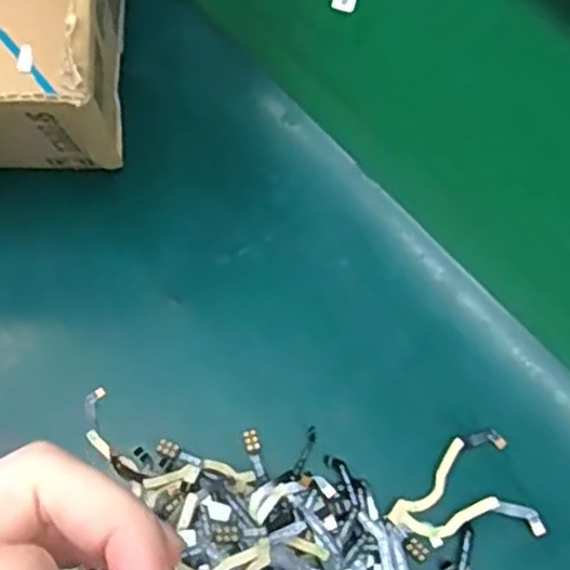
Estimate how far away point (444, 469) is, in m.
0.257
